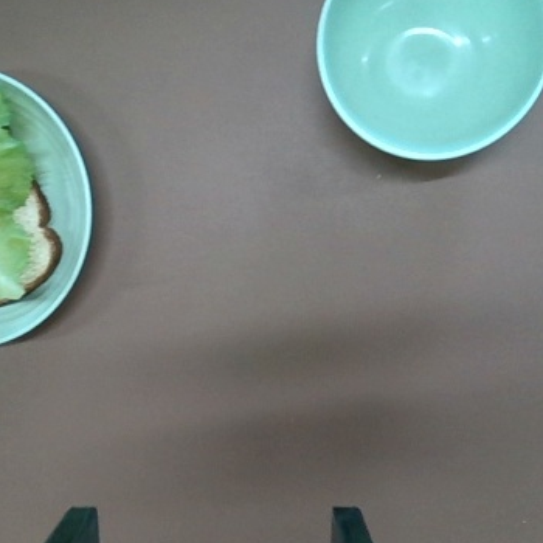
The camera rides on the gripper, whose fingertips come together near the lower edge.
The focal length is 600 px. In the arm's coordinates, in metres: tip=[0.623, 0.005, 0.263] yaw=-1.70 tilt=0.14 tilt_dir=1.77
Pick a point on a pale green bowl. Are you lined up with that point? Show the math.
Pale green bowl: at (435, 39)
Spot straight below the gripper: (288, 343)
Error right in the image ≈ 0.098 m
Error up in the image ≈ 0.200 m
Image right, in the arm's axes = (cos(yaw), sin(yaw)) = (cos(-1.70), sin(-1.70)) = (-0.129, -0.992)
Image up, in the arm's axes = (-sin(yaw), cos(yaw)) = (0.992, -0.129)
Move = error right × image right + error up × image up = 0.098 × (-0.129, -0.992) + 0.200 × (0.992, -0.129) = (0.186, -0.123) m
New position = tip + move = (0.623, 0.005) + (0.186, -0.123) = (0.809, -0.118) m
Length of the move = √(0.186² + (-0.123)²) = 0.223 m
Lined up (within 0.02 m)? 0.223 ≥ 0.02, so no
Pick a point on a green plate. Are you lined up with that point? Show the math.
Green plate: at (67, 194)
Spot straight below the gripper: (288, 343)
Error right in the image ≈ -0.158 m
Error up in the image ≈ 0.109 m
Image right, in the arm's axes = (cos(yaw), sin(yaw)) = (cos(-1.70), sin(-1.70)) = (-0.129, -0.992)
Image up, in the arm's axes = (-sin(yaw), cos(yaw)) = (0.992, -0.129)
Move = error right × image right + error up × image up = -0.158 × (-0.129, -0.992) + 0.109 × (0.992, -0.129) = (0.129, 0.143) m
New position = tip + move = (0.623, 0.005) + (0.129, 0.143) = (0.752, 0.148) m
Length of the move = √(0.129² + 0.143²) = 0.193 m
Lined up (within 0.02 m)? 0.193 ≥ 0.02, so no
